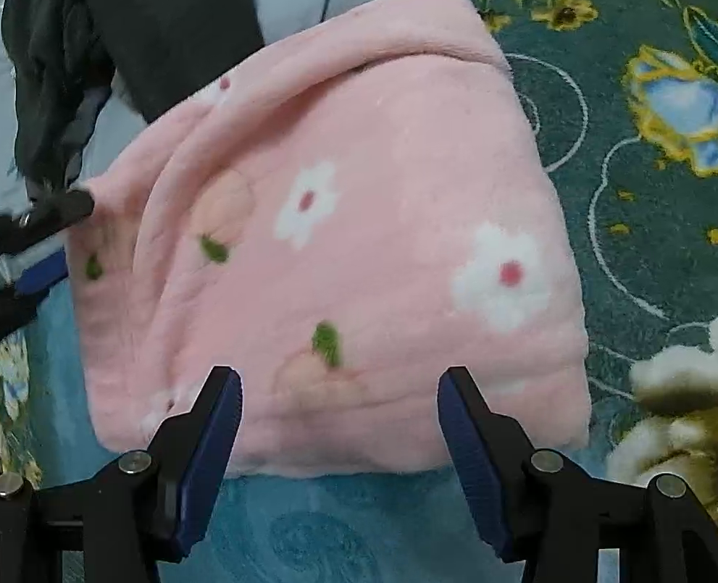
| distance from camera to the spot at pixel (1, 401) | 581 millimetres |
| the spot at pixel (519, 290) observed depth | 136 millimetres |
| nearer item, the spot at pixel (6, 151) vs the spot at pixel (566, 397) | the spot at pixel (566, 397) |
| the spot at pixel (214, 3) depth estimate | 276 millimetres |
